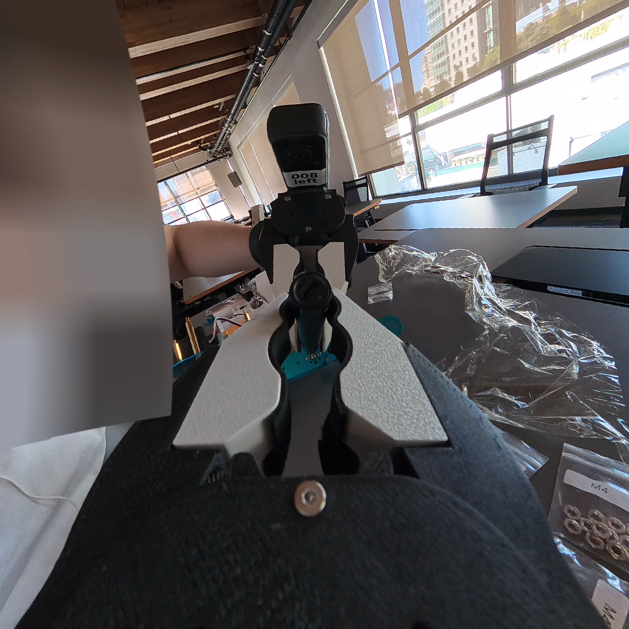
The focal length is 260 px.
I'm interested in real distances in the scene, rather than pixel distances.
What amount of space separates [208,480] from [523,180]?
2.656m

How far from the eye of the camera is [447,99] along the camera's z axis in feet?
10.310

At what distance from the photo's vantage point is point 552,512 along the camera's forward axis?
0.153 meters

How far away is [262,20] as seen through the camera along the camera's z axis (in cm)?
352.4

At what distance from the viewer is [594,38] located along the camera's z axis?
2080 millimetres

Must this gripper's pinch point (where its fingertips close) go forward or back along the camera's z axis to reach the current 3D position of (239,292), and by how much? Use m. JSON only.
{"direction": "forward", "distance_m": 1.458}

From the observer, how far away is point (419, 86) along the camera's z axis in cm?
327.7

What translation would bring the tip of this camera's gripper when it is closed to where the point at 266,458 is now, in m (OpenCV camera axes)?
(-0.045, 0.152, 0.102)

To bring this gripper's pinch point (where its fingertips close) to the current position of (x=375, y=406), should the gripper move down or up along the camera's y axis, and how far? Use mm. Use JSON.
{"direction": "down", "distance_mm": 38}

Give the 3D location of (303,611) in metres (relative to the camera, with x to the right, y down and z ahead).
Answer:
(-0.002, 0.043, 0.038)

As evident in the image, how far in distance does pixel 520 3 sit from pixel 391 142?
5.912 ft

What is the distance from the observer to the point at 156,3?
2.926 m

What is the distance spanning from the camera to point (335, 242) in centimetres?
24.8

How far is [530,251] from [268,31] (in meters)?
4.897

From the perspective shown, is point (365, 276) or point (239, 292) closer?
point (365, 276)

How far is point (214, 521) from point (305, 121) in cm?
22.1

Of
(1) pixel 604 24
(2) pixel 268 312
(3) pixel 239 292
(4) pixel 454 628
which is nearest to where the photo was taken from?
(4) pixel 454 628

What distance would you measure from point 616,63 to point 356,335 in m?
3.652

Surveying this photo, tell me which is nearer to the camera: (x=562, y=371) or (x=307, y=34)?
(x=562, y=371)

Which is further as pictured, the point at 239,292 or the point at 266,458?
the point at 239,292

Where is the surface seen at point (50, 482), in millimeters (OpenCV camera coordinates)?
(-251, 160, 252)

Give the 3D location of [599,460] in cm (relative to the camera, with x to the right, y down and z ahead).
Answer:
(17.7, 9.1, 16.4)

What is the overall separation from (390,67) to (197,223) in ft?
14.577

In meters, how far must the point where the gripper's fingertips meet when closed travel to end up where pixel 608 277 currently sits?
0.352

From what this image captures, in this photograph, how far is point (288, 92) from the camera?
16.287ft

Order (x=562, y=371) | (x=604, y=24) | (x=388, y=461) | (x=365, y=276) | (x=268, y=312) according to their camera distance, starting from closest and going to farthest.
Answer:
(x=388, y=461)
(x=268, y=312)
(x=562, y=371)
(x=365, y=276)
(x=604, y=24)

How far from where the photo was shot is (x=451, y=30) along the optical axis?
2745 millimetres
